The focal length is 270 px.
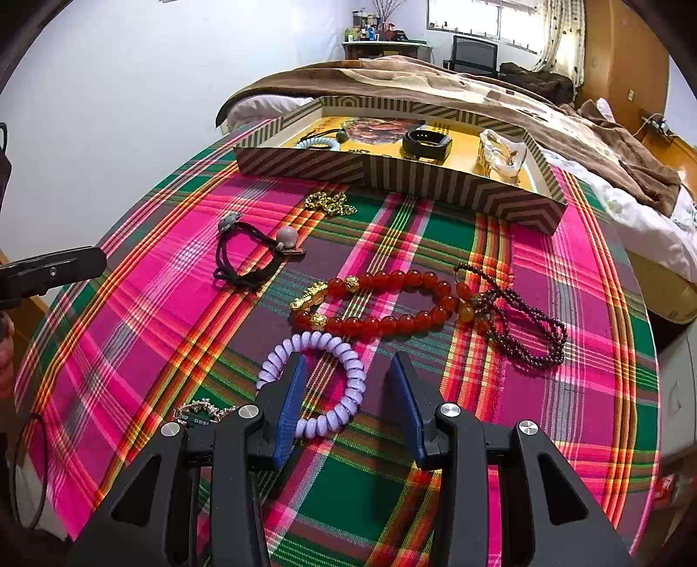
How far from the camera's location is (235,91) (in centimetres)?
117.3

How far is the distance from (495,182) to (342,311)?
0.151 m

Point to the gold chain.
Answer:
(331, 203)

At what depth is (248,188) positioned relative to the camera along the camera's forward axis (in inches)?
9.55

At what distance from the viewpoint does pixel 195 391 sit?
0.121m

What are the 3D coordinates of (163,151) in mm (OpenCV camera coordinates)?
(-927, -711, 983)

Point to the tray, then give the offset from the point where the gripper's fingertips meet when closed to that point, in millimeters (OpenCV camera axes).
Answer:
[436,183], offset (70, -123, 65)

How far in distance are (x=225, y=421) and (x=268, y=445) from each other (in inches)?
0.62

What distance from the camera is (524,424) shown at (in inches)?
2.57

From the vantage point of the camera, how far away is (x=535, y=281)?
0.153 metres

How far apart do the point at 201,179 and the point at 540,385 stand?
377 mm

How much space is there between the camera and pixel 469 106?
0.593m

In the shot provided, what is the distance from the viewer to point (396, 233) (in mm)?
186

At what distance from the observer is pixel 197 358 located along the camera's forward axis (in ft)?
0.438

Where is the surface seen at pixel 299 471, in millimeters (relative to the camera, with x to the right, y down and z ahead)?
(-21, 79, 98)

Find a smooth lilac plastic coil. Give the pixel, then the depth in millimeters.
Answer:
[350, 393], 114 millimeters

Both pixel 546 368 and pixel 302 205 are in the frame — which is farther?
pixel 302 205

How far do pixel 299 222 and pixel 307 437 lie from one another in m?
0.153

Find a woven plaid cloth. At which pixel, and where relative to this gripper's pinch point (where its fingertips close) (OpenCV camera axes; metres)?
(144,305), offset (-0.152, -0.027, 0.030)

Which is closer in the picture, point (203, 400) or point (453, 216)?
point (203, 400)

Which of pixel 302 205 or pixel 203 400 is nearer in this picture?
pixel 203 400
